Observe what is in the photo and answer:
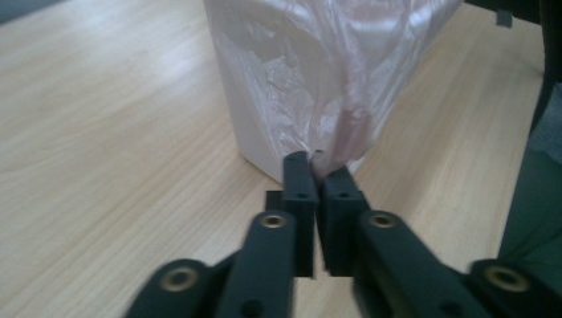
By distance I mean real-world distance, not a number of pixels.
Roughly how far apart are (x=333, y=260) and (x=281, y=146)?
0.07 m

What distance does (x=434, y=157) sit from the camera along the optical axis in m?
0.27

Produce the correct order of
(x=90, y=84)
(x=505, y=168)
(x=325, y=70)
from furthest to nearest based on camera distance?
(x=90, y=84)
(x=505, y=168)
(x=325, y=70)

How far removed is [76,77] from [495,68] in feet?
1.62

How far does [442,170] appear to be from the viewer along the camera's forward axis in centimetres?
25.9

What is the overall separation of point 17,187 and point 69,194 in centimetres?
4.4

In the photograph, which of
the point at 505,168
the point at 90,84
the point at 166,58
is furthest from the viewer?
the point at 166,58

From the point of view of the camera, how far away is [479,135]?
28.6cm

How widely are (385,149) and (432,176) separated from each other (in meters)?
0.05

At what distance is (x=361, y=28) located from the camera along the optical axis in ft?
0.29

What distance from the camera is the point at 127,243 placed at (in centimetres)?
21.1

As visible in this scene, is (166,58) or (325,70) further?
(166,58)

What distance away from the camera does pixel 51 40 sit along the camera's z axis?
1.163ft

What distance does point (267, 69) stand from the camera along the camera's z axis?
0.13 meters

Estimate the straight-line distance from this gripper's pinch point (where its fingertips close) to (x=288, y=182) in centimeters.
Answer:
2.5

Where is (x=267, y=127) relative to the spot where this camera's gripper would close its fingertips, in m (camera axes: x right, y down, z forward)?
(-0.018, -0.023, 0.038)

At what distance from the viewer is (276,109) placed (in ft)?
0.45

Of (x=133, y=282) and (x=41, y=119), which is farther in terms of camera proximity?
(x=41, y=119)

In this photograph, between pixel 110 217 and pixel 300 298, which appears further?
pixel 110 217

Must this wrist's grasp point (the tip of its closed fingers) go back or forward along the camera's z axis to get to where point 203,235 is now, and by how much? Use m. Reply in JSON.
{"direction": "forward", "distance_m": 0.105}

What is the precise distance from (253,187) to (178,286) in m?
0.19

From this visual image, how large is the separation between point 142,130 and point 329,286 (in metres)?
0.22

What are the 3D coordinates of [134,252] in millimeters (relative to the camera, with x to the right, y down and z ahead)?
(-106, 68, 207)

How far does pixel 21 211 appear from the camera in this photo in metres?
0.22

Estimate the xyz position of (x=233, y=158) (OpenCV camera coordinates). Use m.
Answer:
(-0.042, 0.000, 0.260)

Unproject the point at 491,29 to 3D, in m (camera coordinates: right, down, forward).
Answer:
(0.301, -0.184, 0.407)

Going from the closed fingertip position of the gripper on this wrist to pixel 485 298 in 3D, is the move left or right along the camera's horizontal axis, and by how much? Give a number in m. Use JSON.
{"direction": "right", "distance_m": 0.027}
